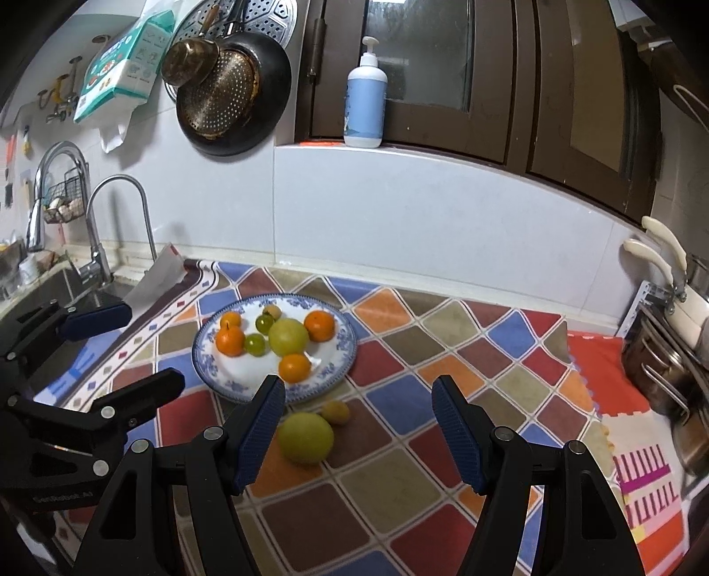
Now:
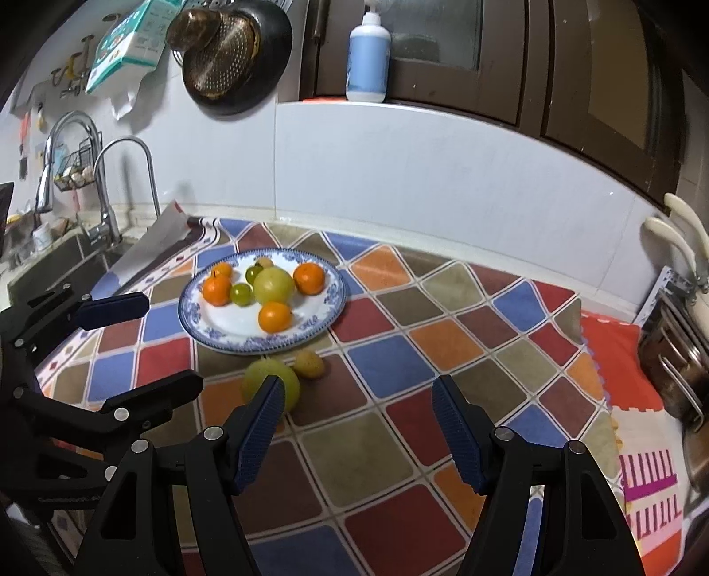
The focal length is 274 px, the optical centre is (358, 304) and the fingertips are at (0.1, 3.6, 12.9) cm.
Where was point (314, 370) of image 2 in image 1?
[343, 417]
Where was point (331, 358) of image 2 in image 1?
[352, 402]
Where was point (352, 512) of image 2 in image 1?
[396, 536]
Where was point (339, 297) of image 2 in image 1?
[350, 343]
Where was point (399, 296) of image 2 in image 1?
[403, 336]
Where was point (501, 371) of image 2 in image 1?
[502, 397]
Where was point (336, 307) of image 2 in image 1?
[349, 353]
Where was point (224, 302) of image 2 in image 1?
[239, 353]
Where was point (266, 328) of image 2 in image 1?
[288, 379]
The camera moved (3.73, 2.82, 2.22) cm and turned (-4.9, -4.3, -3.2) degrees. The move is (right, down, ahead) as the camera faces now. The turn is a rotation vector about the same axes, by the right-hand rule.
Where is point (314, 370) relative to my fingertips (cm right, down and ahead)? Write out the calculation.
In image 1: (343, 417)
Lens distortion: small
Corrected for the turn = (343, 417) rotated by (4.9, 4.3, 3.2) degrees = (358, 390)
Parallax in x = 358 − 314 = 44 px
Pixels from centre = 358 − 358 = 0 px
Depth = (focal length × move right − pixels from centre × move ahead) / parallax = (274 × 3.73 − 0 × 2.22) / 44 = (1022.02 − 0) / 44 = 1022.02 / 44 = 23.2 cm
Right of the camera ≈ -3.8 cm
Down from the camera ≈ 5.8 cm
From the fingertips = (right, down, depth) − fingertips = (-3.8, 5.8, 23.2) − (0.1, 3.6, 12.9) = (-3.9, 2.2, 10.3) cm
If I closed now, would that point be between the fingertips? no
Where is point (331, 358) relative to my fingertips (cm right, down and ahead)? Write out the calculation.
In image 1: (352, 402)
Lens distortion: small
Corrected for the turn = (352, 402) rotated by (4.9, 4.3, 3.2) degrees = (368, 376)
Parallax in x = 368 − 331 = 37 px
Pixels from centre = 368 − 358 = 10 px
Depth = (focal length × move right − pixels from centre × move ahead) / parallax = (274 × 3.73 − 10 × 2.22) / 37 = (1022.02 − 22.2) / 37 = 999.82 / 37 = 27.0 cm
Right of the camera = (x − centre x) × depth / focal length = (331 − 358) × 27.0 / 274 = -2.7 cm
Down from the camera = (y − centre y) × depth / focal length = (358 − 304) × 27.0 / 274 = 5.3 cm
From the fingertips = (right, down, depth) − fingertips = (-2.7, 5.3, 27.0) − (0.1, 3.6, 12.9) = (-2.8, 1.7, 14.1) cm
If I closed now, would that point be between the fingertips? no
